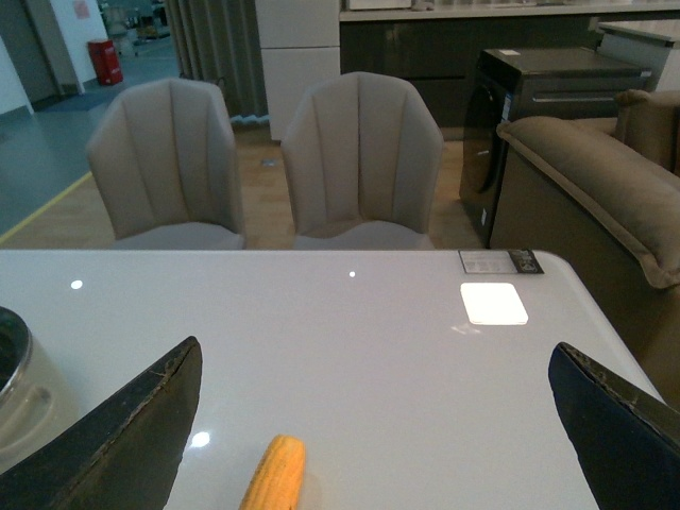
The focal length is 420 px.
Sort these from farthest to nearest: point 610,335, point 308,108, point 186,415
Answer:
point 308,108, point 610,335, point 186,415

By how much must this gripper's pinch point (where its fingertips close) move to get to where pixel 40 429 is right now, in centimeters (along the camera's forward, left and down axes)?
(27.5, 27.6, 13.0)

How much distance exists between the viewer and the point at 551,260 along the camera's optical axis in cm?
78.3

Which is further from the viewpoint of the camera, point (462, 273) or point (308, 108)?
point (308, 108)

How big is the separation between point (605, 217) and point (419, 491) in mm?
972

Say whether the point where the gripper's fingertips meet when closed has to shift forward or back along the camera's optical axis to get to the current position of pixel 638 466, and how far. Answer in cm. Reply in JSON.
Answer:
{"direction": "back", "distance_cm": 2.6}

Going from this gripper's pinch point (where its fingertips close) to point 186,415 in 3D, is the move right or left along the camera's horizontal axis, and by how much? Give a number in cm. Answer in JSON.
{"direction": "left", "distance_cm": 4.1}

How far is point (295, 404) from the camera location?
1.699ft

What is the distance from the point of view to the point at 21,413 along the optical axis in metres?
0.370

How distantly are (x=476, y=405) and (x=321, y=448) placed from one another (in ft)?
0.650

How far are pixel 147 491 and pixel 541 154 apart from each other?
1617mm

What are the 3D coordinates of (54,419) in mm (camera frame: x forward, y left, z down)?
(396, 270, 151)

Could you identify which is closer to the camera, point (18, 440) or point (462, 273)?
point (18, 440)

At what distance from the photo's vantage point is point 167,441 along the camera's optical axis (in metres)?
0.083

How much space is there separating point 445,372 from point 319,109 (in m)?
0.848

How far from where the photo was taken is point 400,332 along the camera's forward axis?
63.2cm

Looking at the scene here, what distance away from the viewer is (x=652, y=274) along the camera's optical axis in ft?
3.036

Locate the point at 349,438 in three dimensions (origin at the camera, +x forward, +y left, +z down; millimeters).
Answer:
(474, -10, 200)

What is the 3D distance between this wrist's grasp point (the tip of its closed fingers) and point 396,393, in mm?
461

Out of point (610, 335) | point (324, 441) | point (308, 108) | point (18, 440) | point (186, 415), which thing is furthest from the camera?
point (308, 108)

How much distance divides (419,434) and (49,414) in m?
0.375

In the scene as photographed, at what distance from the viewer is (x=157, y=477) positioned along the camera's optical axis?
0.081 m

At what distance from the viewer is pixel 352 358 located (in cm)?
58.7

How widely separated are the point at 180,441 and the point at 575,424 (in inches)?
3.29

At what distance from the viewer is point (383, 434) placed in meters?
0.480

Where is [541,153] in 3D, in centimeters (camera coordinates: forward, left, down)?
(146.1, -69.8, -37.0)
